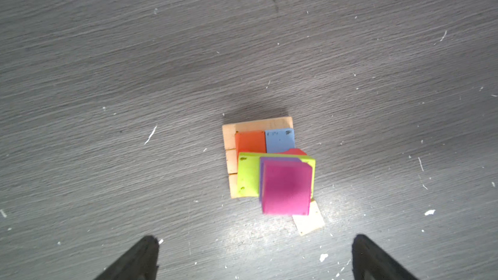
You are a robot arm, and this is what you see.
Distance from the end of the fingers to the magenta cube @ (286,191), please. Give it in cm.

4.4 centimeters

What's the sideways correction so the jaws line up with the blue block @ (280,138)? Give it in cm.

3.1 centimeters right

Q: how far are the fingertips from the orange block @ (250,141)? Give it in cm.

11.3 centimeters

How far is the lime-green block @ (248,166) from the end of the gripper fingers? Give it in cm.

6.7 centimeters

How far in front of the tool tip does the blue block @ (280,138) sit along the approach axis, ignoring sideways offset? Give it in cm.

11.5 centimeters

